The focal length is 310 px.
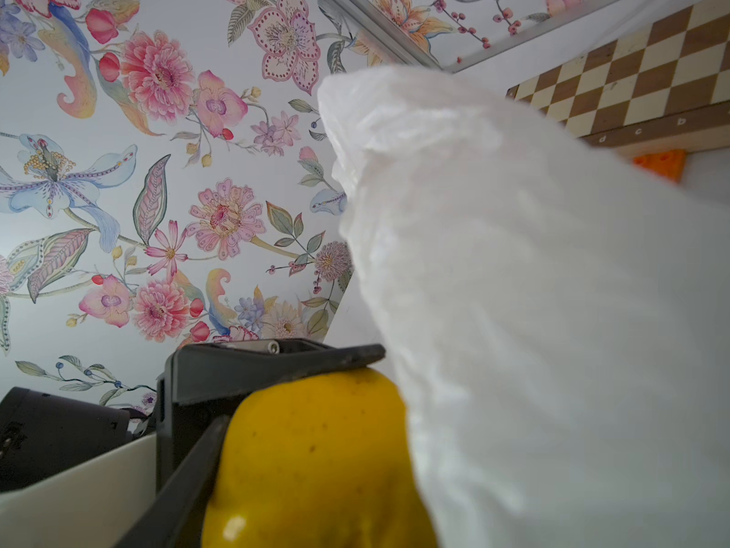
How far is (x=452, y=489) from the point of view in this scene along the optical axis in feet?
0.26

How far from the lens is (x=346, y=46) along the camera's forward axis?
61.6cm

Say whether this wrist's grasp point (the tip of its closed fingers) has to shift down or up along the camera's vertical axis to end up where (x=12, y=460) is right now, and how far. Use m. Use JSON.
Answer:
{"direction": "down", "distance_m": 0.032}

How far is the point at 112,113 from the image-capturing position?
1.514 feet

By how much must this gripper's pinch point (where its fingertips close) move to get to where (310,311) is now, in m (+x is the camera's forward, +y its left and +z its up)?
(0.635, 0.124, -0.037)

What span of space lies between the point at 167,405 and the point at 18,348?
2.163 feet

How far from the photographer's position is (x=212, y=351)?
109mm

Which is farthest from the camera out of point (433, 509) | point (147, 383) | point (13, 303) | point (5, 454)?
point (147, 383)

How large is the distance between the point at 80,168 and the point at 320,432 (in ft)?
2.11

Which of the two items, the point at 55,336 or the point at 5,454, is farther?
the point at 55,336

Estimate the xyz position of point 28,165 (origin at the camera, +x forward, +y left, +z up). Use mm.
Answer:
(425, 554, 166)

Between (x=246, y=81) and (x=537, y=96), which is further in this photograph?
(x=246, y=81)

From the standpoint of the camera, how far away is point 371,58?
647mm

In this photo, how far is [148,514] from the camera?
5.7 centimetres

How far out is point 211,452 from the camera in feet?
0.25

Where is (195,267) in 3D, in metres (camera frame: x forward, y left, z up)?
(0.587, 0.349, 0.012)

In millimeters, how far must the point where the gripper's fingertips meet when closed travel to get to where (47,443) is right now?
144

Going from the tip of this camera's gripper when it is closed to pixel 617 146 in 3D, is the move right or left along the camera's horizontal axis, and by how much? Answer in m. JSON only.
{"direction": "right", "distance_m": 0.239}

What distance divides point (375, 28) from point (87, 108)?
1.815ft

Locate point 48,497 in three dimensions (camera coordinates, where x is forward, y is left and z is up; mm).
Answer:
(83, 95, -63)

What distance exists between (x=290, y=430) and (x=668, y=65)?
1.342 ft

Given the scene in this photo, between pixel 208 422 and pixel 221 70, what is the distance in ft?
2.01

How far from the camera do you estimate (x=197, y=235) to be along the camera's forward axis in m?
0.57

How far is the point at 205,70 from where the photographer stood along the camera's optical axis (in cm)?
51.1

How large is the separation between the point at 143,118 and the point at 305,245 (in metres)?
0.38

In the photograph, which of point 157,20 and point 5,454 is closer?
point 5,454

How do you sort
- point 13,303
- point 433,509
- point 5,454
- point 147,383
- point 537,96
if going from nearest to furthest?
point 433,509 → point 5,454 → point 537,96 → point 13,303 → point 147,383
